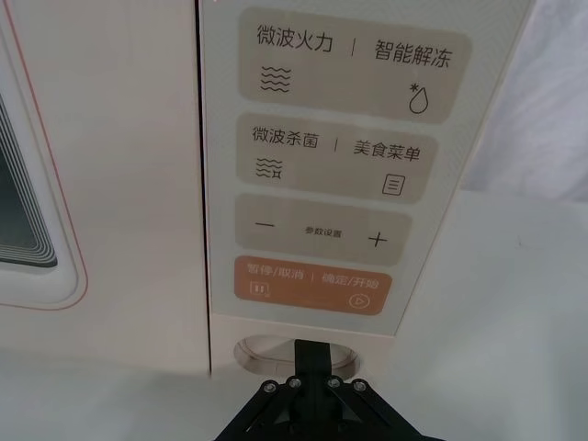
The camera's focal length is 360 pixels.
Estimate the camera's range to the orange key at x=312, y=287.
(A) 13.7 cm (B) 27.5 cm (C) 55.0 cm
A
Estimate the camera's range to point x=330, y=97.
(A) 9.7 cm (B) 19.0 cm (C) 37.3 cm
A
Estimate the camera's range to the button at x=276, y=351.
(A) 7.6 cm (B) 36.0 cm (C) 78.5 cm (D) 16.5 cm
D
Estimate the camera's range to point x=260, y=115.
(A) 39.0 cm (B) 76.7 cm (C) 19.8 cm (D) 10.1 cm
D
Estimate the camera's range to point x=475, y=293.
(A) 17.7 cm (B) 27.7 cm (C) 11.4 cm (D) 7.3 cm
B
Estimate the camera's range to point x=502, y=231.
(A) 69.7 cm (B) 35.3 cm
B
